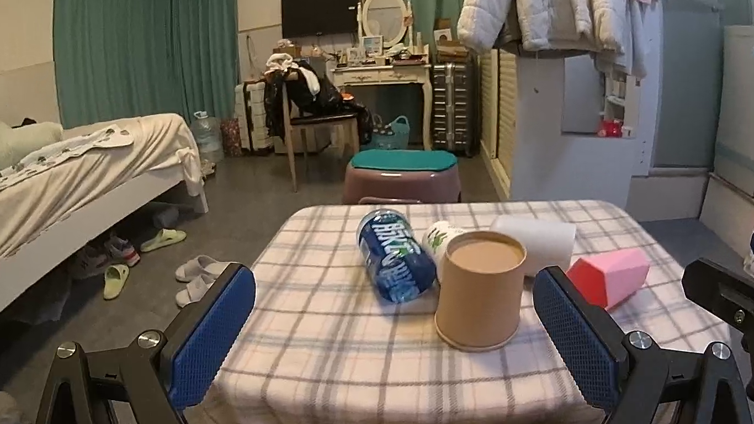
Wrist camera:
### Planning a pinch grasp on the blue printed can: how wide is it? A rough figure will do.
7 cm.

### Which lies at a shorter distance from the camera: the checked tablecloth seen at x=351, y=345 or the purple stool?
The checked tablecloth.

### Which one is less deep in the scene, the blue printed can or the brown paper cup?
The brown paper cup.

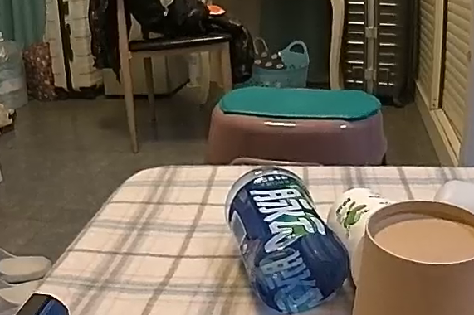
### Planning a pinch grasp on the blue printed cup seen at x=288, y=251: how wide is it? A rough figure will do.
6 cm.

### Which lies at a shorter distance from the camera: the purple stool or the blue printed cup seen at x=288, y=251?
The blue printed cup.

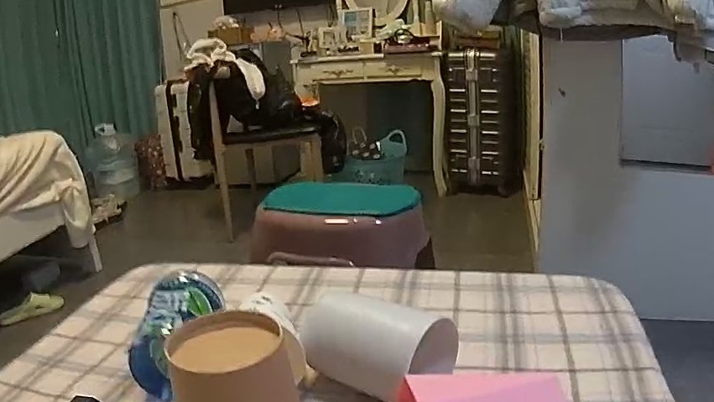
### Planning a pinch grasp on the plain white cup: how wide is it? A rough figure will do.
7 cm.

